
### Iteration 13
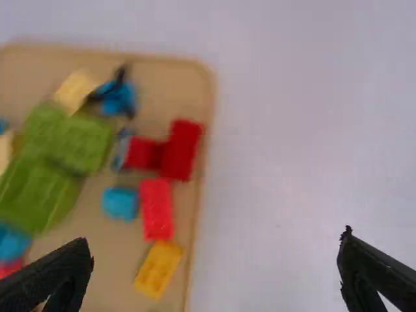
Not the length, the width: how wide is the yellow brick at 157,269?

3.3cm


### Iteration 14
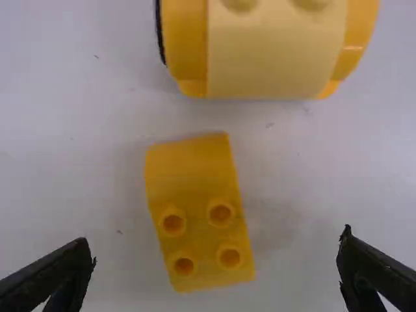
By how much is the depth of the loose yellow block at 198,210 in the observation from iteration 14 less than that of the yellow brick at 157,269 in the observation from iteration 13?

17.5cm

